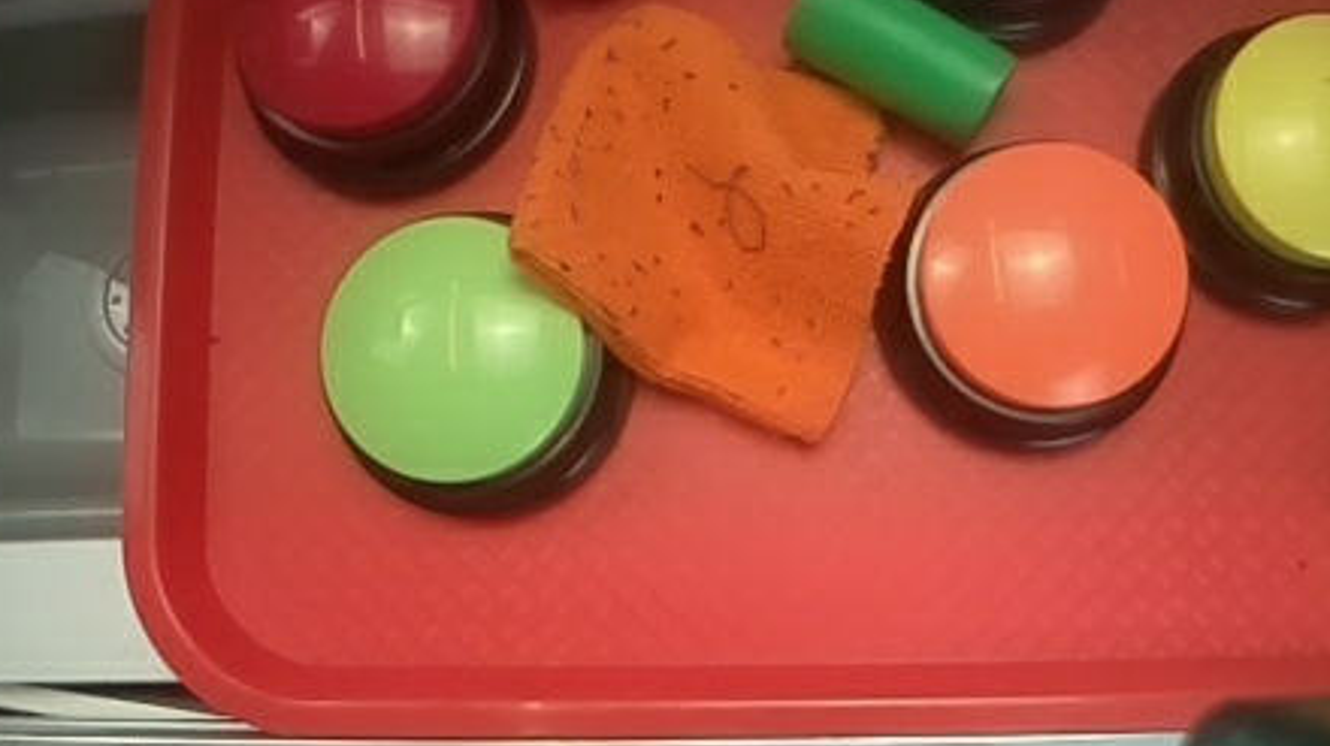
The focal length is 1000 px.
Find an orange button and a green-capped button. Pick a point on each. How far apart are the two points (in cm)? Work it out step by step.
Orange button: pixel (1053, 279), depth ≈ 25.6 cm
Green-capped button: pixel (457, 354), depth ≈ 25.2 cm
Offset in the image plane ≈ 15.4 cm
Depth offset = 25.6 - 25.2 = 0.4 cm
Total distance = √(offset in the image plane² + depth offset²) = √(15.4² + 0.4²) = 15.4 cm
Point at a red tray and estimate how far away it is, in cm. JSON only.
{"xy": [790, 629], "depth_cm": 28.7}
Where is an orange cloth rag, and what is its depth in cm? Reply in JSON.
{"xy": [739, 215], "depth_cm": 26.2}
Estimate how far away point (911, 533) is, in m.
0.288
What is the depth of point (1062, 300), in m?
0.256
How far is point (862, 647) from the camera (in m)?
0.287
